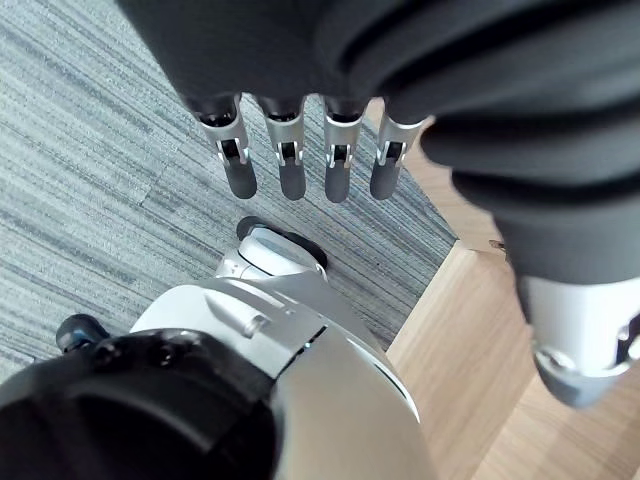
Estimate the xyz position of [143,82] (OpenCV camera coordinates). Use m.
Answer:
(-0.312, -0.280, 0.511)

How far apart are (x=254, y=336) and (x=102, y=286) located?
0.533 meters

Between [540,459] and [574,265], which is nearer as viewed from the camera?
[574,265]

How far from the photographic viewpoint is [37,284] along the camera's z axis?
0.501 metres

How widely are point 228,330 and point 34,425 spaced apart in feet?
0.229

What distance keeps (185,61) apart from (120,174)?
0.566 meters

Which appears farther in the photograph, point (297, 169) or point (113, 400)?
point (297, 169)

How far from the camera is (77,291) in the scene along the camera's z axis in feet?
1.706

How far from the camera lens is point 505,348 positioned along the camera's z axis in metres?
0.719

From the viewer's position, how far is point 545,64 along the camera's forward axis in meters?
0.037

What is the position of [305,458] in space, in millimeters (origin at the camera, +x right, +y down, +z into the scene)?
(-7, 67, 97)

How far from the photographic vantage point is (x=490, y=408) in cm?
73.2

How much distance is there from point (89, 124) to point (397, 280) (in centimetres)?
65.1

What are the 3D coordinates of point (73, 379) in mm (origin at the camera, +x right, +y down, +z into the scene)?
(-81, 41, 95)

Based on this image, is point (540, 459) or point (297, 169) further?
point (540, 459)

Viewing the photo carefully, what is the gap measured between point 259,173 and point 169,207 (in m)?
0.173

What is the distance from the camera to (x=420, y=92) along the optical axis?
0.051 metres

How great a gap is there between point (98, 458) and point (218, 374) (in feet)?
0.133

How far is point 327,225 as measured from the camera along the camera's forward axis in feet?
2.082

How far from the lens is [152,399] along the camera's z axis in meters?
0.097

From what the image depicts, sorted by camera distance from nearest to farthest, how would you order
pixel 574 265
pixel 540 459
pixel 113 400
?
pixel 574 265
pixel 113 400
pixel 540 459

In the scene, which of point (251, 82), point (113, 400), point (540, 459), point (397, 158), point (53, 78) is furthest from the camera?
point (540, 459)

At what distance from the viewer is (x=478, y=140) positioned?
0.049 metres
